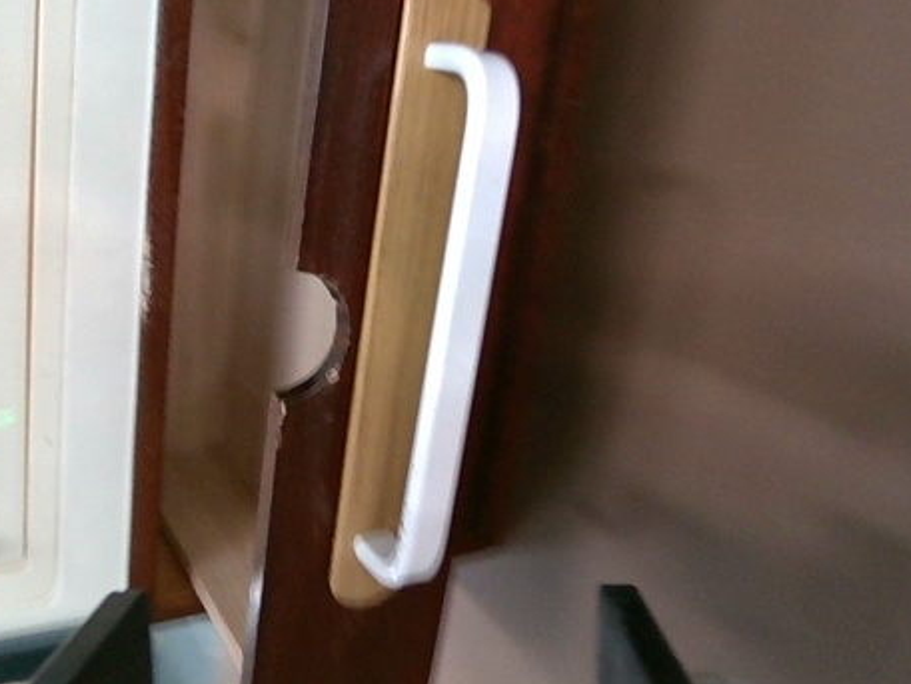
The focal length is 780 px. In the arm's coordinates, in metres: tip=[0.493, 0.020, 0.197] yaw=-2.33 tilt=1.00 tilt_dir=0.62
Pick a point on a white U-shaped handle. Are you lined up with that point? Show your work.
White U-shaped handle: pixel (460, 305)
Where the gripper would land, going straight down: (863, 456)
Error right in the image ≈ -0.044 m
Error up in the image ≈ 0.055 m
Image right, in the arm's axes = (cos(yaw), sin(yaw)) = (cos(-2.33), sin(-2.33)) = (-0.688, -0.725)
Image up, in the arm's axes = (-sin(yaw), cos(yaw)) = (0.725, -0.688)
Move = error right × image right + error up × image up = -0.044 × (-0.688, -0.725) + 0.055 × (0.725, -0.688) = (0.070, -0.006) m
Target = tip + move = (0.493, 0.020) + (0.070, -0.006) = (0.563, 0.014) m
Distance to move = √(0.070² + (-0.006)²) = 0.070 m
Lined up (within 0.02 m)? 0.070 ≥ 0.02, so no
